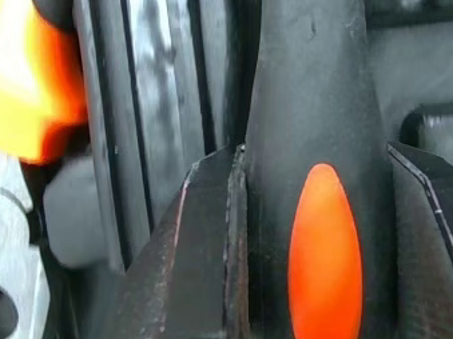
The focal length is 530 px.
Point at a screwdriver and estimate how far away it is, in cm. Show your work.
Position in the image: (318, 216)
Edges: (245, 136), (380, 133)
Size in the image = sqrt((380 - 245)^2 + (136 - 133)^2) = 135 px
Actual size ≈ 2.2 cm
Distance = focal length * actual size / size in the image = 530 * 2.2 / 135 = 8.6 cm
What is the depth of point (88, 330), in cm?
12.9
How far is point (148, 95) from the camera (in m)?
0.100
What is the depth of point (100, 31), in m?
0.100
